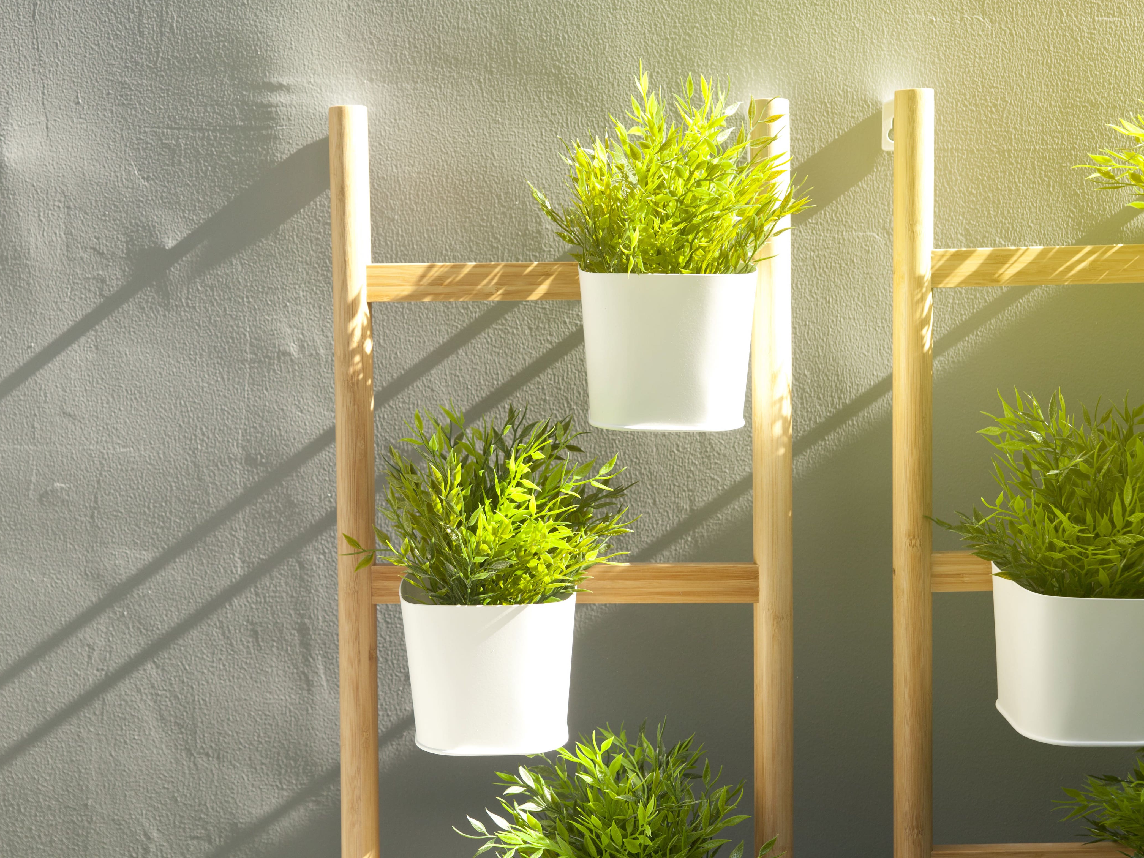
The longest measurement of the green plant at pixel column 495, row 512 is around 21.9 centimetres.
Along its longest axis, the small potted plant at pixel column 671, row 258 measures 27.4 centimetres.
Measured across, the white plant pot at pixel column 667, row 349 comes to 12.7 centimetres.
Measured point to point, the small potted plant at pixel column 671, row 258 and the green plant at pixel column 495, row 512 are 23.8 centimetres apart.
